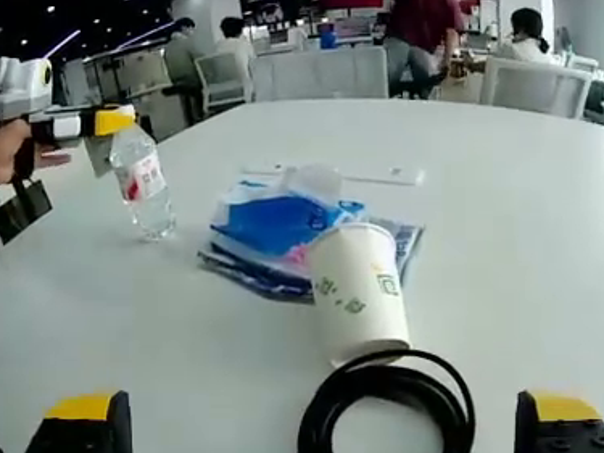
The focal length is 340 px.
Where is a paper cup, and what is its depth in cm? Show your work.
Pixel: (353, 261)
Edges: (315, 299), (400, 284)
Apparent span = sqrt((400 - 315)**2 + (299 - 284)**2) = 86 px
Real span ~ 5.7 cm
Distance = focal length * real span / apparent span = 340 * 5.7 / 86 = 22.5 cm
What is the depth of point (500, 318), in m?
0.25
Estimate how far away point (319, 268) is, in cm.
23.2
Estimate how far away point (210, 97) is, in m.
2.86
